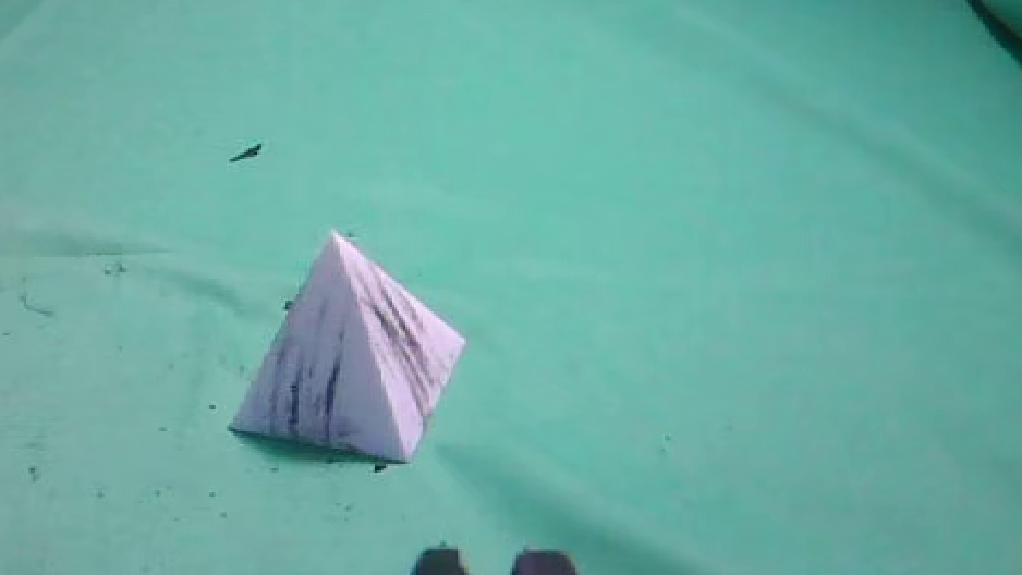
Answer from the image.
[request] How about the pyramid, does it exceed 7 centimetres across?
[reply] no
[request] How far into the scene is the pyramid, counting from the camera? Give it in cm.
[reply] 31.0
